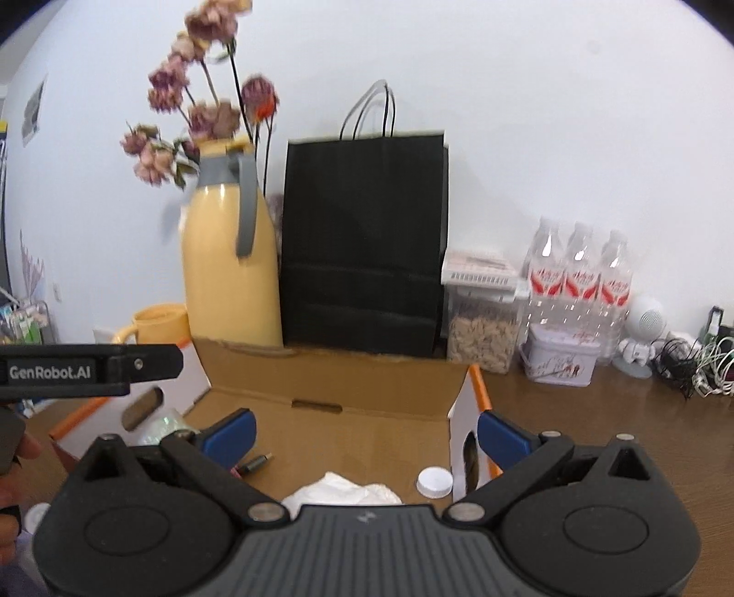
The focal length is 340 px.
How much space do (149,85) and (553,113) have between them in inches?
38.52

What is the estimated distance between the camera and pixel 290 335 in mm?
561

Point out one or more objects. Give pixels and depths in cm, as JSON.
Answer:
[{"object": "tissue", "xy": [341, 492], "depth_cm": 24.1}, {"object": "cap", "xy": [434, 482], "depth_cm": 25.4}, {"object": "box", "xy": [330, 427], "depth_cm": 33.8}]

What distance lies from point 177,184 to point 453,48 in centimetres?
52.6

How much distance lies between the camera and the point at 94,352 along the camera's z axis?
4.07 inches

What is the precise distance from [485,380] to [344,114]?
1.649ft

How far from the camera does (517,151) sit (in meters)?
0.459

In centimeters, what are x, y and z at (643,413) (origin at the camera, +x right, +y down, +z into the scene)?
(37.4, 11.1, 34.1)

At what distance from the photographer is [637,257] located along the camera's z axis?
0.444m

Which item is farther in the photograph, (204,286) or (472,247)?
(472,247)

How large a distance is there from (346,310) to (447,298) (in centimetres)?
15.1

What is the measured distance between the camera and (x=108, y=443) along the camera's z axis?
0.225 feet

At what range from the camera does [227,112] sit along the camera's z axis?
38.7cm

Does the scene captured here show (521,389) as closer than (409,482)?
No

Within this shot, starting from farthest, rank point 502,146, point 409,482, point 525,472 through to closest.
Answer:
1. point 502,146
2. point 409,482
3. point 525,472

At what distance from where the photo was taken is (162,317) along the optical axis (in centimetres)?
48.0

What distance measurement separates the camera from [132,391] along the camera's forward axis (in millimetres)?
272

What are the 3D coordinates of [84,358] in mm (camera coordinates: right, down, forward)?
(-111, 11, 99)
